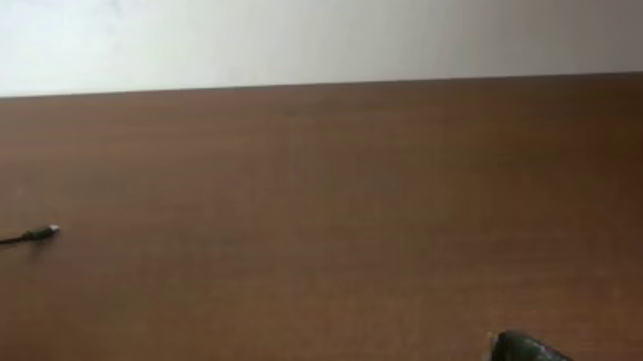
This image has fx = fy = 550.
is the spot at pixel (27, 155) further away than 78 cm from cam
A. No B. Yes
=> A
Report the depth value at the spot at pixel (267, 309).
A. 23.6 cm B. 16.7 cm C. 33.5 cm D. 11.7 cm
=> C
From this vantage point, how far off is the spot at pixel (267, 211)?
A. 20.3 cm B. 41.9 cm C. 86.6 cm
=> B
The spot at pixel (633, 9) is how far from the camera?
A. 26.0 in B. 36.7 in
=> A
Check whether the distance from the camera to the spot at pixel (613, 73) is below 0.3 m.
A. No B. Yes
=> A
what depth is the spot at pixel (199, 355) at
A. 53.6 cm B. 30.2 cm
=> B
